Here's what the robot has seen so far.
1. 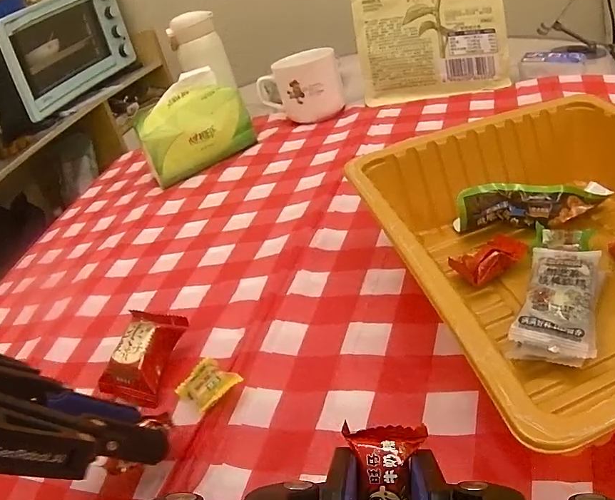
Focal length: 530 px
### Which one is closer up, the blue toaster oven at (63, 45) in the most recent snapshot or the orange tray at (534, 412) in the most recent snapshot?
The orange tray.

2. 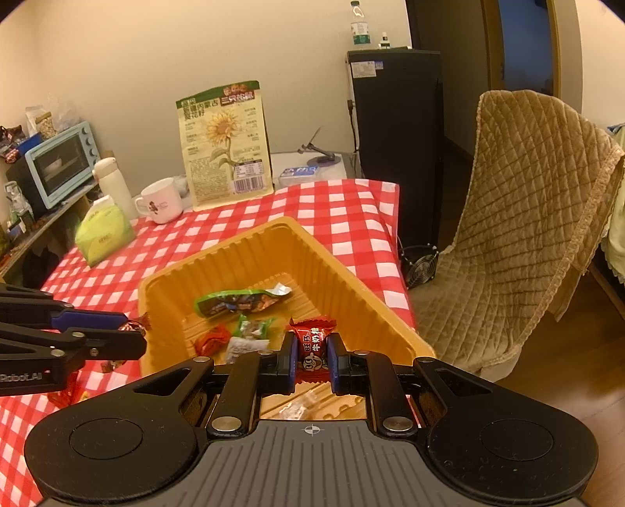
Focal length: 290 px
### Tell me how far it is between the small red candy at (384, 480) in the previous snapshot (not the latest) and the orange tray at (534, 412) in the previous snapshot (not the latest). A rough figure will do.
0.08 metres.

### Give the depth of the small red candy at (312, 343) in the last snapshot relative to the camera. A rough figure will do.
0.13 metres.

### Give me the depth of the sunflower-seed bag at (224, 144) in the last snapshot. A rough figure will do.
0.56 metres.

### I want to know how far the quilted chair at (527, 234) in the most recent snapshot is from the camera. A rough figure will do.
0.52 metres.

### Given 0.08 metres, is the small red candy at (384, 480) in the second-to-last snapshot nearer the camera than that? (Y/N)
N.

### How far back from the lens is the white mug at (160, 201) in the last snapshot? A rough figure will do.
0.56 metres.

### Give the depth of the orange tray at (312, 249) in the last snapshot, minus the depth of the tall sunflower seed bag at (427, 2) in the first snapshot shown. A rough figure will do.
-0.30 metres.

